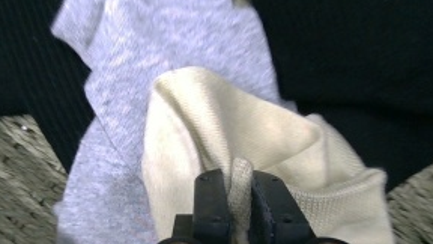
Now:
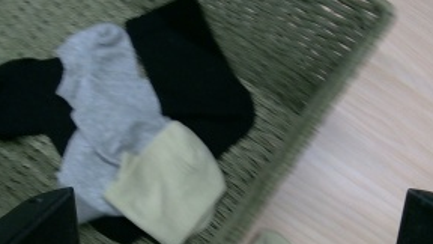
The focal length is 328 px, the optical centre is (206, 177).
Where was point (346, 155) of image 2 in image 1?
out of view
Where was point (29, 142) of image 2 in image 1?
[3, 127]
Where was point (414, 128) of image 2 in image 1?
out of view
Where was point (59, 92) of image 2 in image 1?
[59, 29]
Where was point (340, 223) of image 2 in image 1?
out of view
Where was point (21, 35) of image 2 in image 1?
out of view
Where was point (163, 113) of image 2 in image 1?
[281, 95]
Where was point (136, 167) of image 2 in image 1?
hidden
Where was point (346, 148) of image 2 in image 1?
out of view
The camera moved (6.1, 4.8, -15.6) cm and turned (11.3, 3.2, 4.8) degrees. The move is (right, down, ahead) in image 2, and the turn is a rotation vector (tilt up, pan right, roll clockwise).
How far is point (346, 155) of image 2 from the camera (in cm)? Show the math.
Match in image 1: out of view, so can't triangulate
Depth ~ 30.8 cm
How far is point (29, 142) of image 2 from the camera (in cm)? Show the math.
Match in image 1: (3, 127)
Lens distortion: small
Corrected for the turn = (3, 127) rotated by (-11.3, -3.2, -4.8) degrees = (-23, 210)
Shift in y = 210 - 142 = 68 px
Pixels from centre = 210 - 177 = 33 px
Depth = (focal length * move down - pixels from centre * move ahead) / shift = (328 * 4.8 - 33 * (-15.6)) / 68 = (1574.4 - (-514.8)) / 68 = 2089.2 / 68 = 30.7 cm
